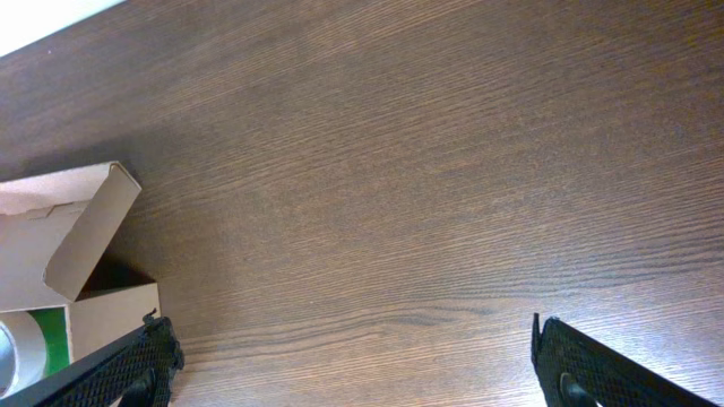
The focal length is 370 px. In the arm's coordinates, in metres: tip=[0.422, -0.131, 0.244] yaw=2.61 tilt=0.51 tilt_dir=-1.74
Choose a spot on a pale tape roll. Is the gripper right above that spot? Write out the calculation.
Pale tape roll: pixel (24, 352)
Going straight down, the gripper lands at: (412, 251)
Gap right in the image ~ -0.359 m
Gap up in the image ~ -0.099 m
Image right, in the arm's axes = (cos(yaw), sin(yaw)) = (cos(2.61), sin(2.61)) = (-0.862, 0.507)
Image up, in the arm's axes = (-sin(yaw), cos(yaw)) = (-0.507, -0.862)
Move = gap right * image right + gap up * image up = -0.359 * (-0.862, 0.507) + (-0.099) * (-0.507, -0.862) = (0.360, -0.097) m
New position = tip + move = (0.422, -0.131) + (0.360, -0.097) = (0.782, -0.228) m
Distance to move = sqrt(0.360**2 + (-0.097)**2) = 0.373 m
Lined up (within 0.02 m)? 0.373 >= 0.02, so no
